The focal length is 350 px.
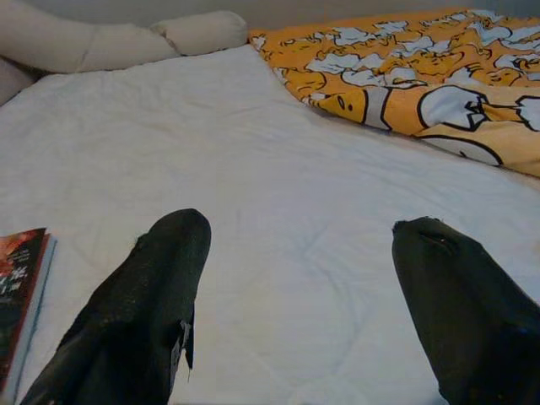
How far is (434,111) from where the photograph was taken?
1.695ft

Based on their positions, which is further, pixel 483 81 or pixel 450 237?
pixel 483 81

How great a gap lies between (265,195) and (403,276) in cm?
37.9

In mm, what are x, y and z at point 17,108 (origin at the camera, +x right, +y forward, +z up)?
(-622, 836, 235)

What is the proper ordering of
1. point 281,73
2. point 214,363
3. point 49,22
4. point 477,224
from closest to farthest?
point 214,363 < point 477,224 < point 281,73 < point 49,22

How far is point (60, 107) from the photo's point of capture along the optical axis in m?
0.816

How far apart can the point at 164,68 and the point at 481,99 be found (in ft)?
2.671

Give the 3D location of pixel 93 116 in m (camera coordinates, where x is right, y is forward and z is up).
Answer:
(-0.395, 0.755, 0.195)

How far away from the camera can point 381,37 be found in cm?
103.6

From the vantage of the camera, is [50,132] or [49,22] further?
[49,22]

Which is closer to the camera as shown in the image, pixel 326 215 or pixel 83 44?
pixel 326 215

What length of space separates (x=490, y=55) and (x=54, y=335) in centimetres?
100.5

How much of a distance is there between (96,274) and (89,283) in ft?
0.039

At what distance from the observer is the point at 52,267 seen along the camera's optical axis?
39.3cm

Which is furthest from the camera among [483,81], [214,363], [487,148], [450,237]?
[483,81]

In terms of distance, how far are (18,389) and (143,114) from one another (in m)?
0.574

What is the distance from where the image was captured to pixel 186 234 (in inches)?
3.39

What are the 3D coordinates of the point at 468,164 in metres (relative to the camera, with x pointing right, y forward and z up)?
(0.275, 0.482, 0.056)

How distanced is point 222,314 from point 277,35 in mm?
1053

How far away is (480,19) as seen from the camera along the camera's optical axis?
3.568 feet

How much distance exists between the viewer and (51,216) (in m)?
0.468

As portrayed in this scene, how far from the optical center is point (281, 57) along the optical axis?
3.080ft

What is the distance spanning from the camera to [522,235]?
0.367 m
